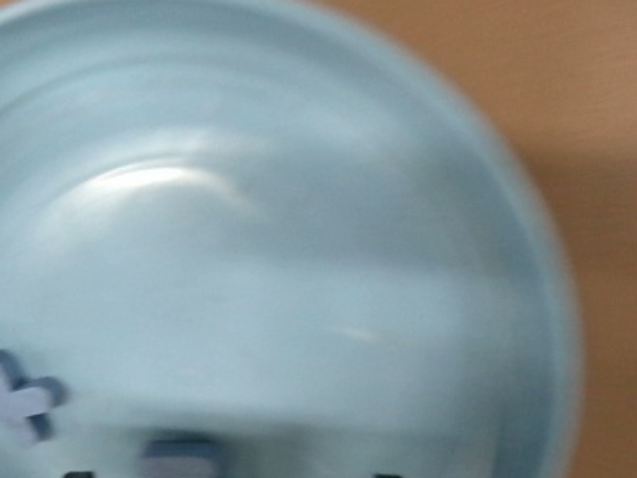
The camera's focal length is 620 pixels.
* **the spot at column 604, row 249 depth from viewpoint (m):** 0.172
* **can see the pale x-shaped letter:** Yes
